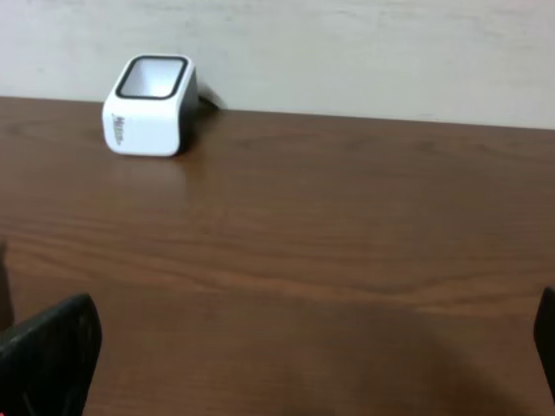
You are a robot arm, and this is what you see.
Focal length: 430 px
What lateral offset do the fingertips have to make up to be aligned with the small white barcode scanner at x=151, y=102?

17.7 centimeters left

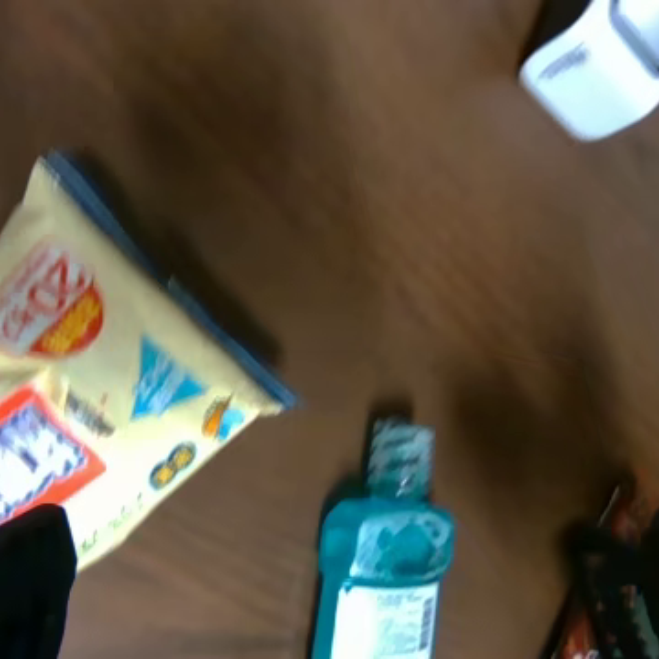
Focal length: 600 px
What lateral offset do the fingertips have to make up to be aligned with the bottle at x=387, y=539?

1.8 centimeters right

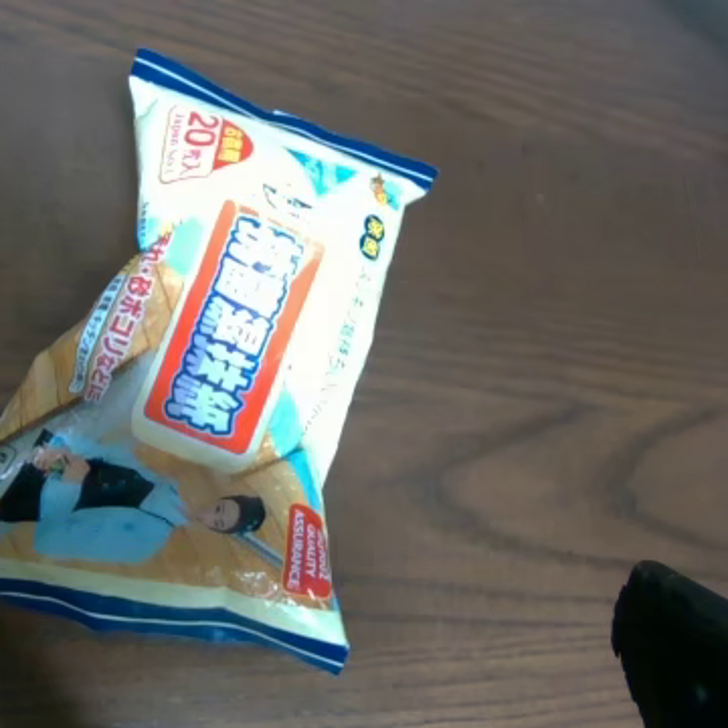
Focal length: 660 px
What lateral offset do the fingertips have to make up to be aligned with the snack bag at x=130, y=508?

5.2 centimeters left

